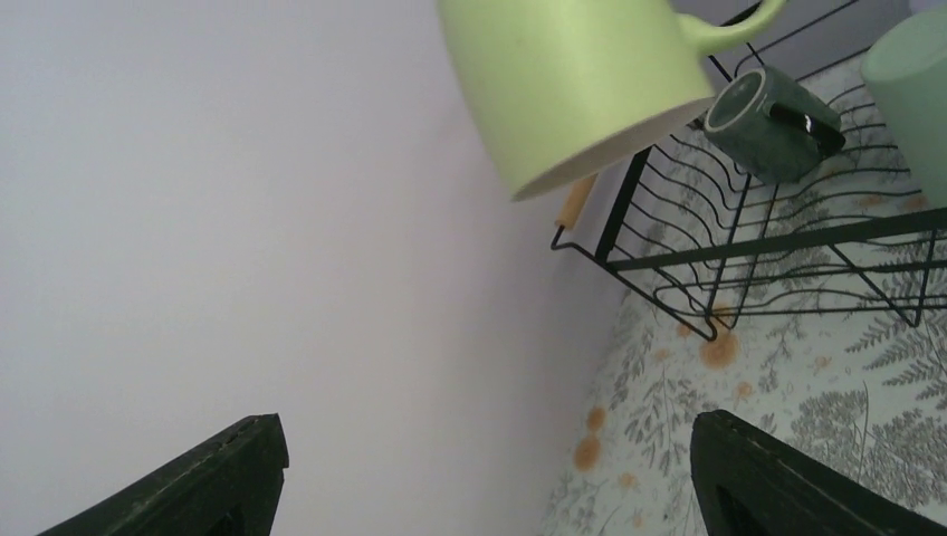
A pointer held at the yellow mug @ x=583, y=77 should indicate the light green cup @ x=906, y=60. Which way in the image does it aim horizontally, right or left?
Right.

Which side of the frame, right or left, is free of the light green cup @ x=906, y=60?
Left.

